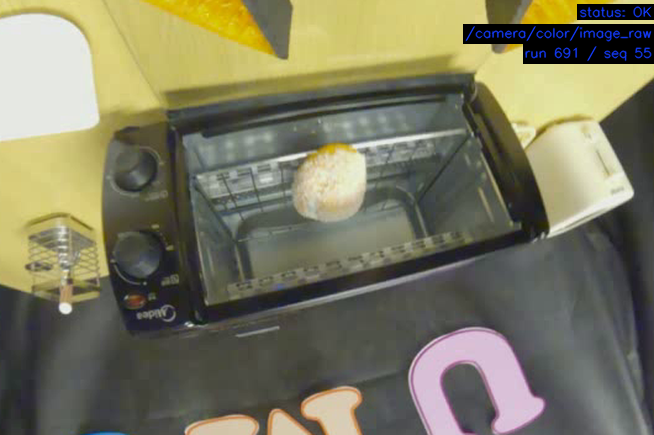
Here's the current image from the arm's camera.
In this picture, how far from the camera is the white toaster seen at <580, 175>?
approximately 55.5 centimeters
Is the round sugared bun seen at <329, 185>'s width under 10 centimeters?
yes
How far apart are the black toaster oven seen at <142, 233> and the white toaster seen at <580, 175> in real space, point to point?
approximately 56.0 centimeters
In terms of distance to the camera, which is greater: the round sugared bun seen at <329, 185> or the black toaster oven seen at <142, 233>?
the round sugared bun
